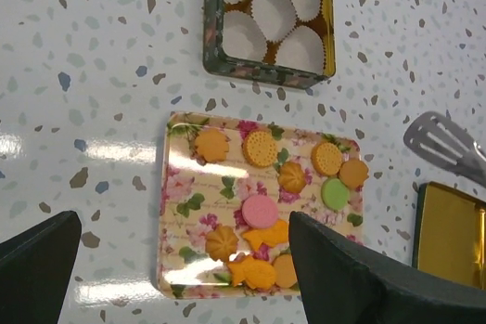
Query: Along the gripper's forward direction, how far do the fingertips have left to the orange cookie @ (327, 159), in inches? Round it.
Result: 10 inches from the fingertips.
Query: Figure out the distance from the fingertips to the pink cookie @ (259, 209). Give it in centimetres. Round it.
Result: Approximately 31 centimetres.
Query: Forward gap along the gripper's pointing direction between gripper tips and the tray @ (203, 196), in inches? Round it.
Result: Approx. 7 inches.
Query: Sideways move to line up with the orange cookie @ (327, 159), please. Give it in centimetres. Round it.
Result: Should be 18 centimetres right.
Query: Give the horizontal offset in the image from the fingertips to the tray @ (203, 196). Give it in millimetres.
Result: About 11 millimetres right.
